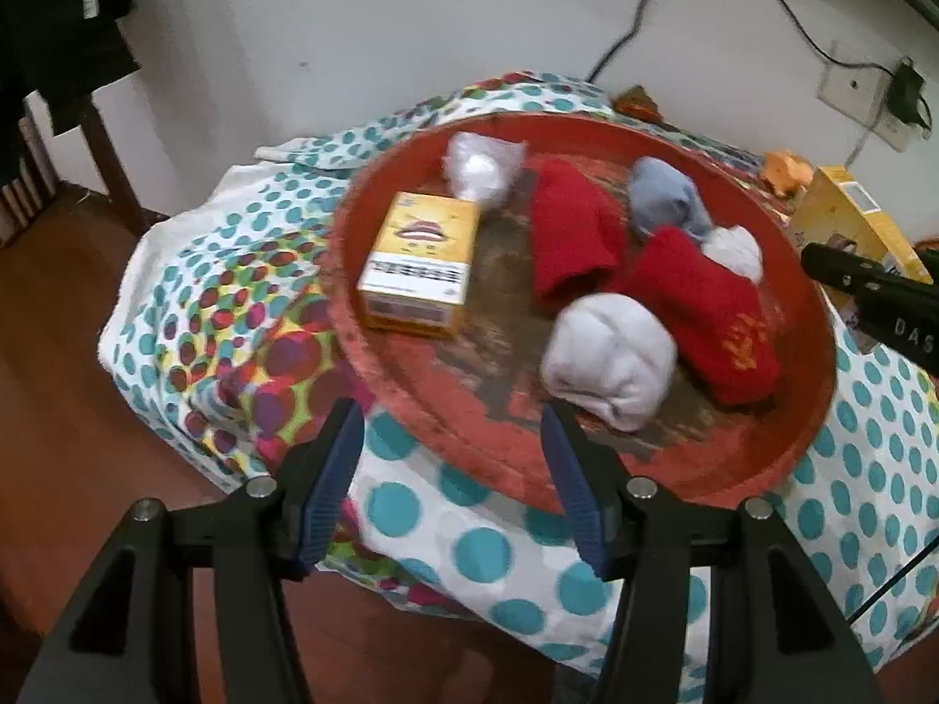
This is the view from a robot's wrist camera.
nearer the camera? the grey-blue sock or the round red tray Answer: The round red tray is in front.
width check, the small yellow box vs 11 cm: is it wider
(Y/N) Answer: N
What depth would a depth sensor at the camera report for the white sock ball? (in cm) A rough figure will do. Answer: 17 cm, roughly.
